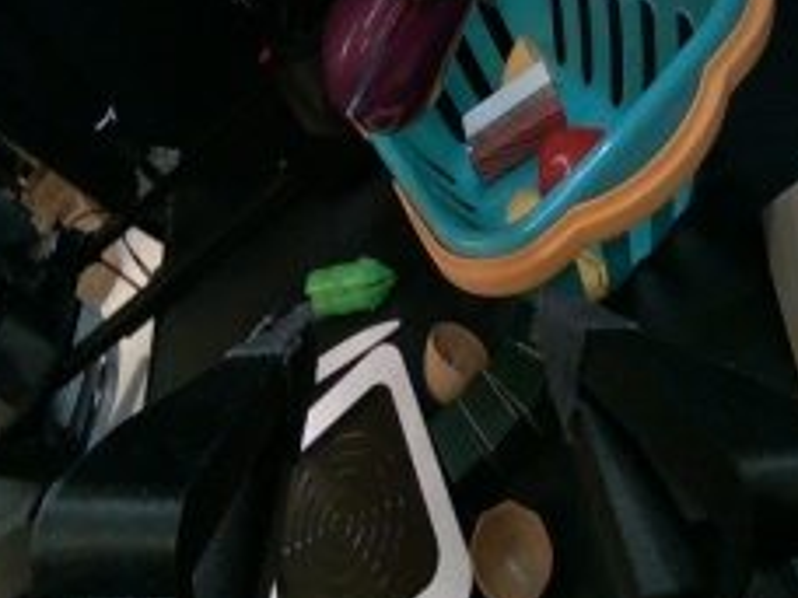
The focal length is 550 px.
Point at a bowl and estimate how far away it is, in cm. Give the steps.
Position in the image: (512, 554)
Edge pixels: (470, 557), (551, 557)
Size in pixels = 551 - 470 = 81 px
Physical size ≈ 4.9 cm
Depth = focal length * physical size / size in pixels = 550 * 4.9 / 81 = 33.3 cm
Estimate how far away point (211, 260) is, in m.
0.711
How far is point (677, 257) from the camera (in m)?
0.377
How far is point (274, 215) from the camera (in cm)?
68.5
